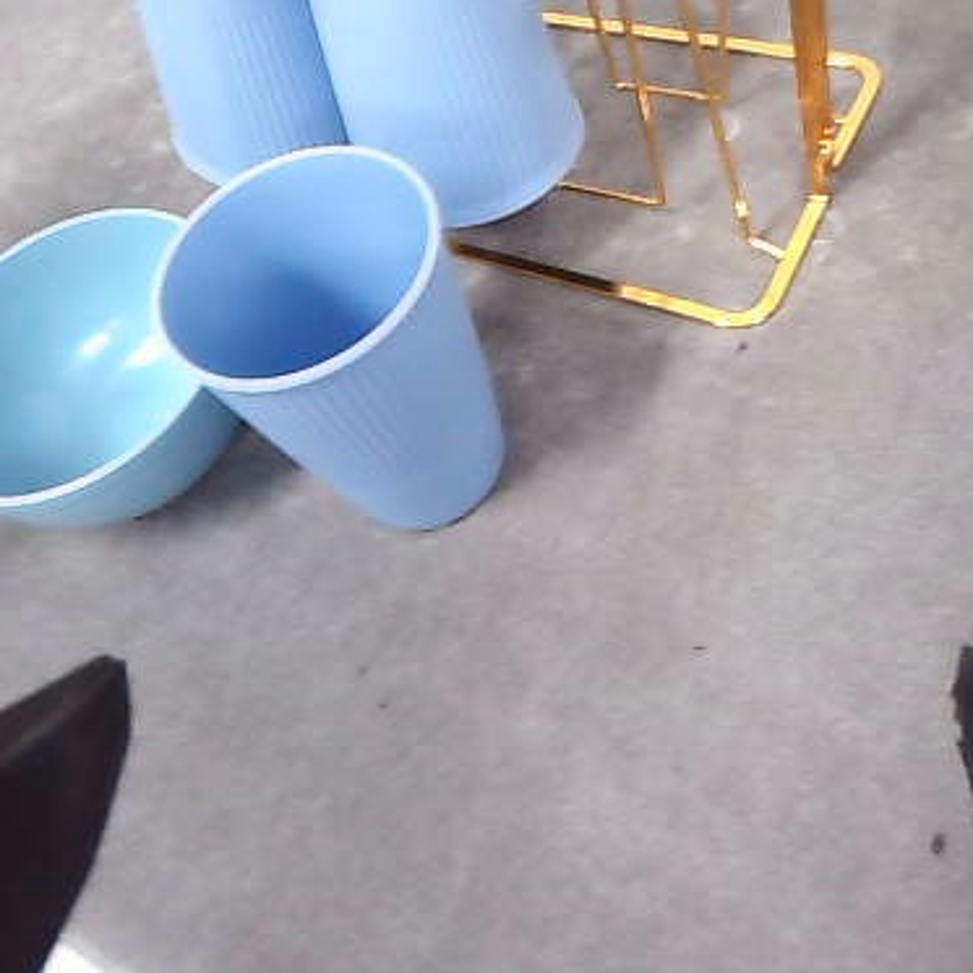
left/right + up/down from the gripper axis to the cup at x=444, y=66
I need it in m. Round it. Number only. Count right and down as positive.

(-0.03, -0.04)

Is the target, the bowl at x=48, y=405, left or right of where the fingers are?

left

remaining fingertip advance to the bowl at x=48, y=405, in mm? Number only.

302

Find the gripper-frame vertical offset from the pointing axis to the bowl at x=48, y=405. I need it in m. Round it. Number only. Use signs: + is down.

0.08

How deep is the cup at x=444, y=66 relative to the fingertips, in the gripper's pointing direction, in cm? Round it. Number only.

27

